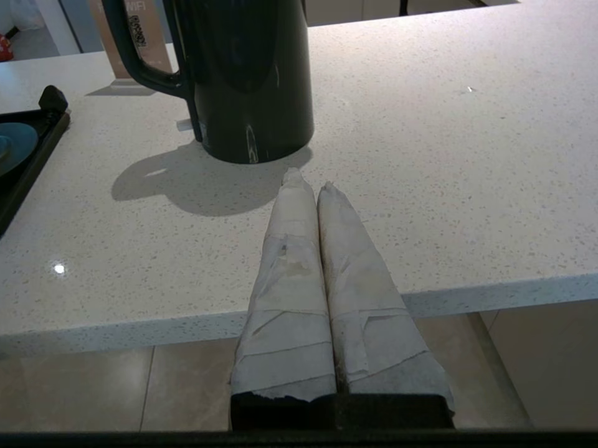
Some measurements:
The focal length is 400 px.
Between the spot at pixel (x=146, y=185) and the spot at pixel (x=491, y=283), which is nearer the lens?
the spot at pixel (x=491, y=283)
Camera-wise, the spot at pixel (x=579, y=99) or the spot at pixel (x=135, y=89), which is closer?
the spot at pixel (x=579, y=99)
Tell me the distance from the viewpoint to the spot at pixel (x=491, y=389). Measure in centimeters.
107.5 cm
Quick one: depth of the spot at pixel (x=582, y=53) (centimeters)?
58.1 cm
Depth estimate for the spot at pixel (x=504, y=401), please. Measure in centimeters.
105.4 cm
Please compute the straight-line distance between the spot at pixel (x=491, y=389) and the spot at pixel (x=146, y=185). Measure in centimeters.
105.5 cm
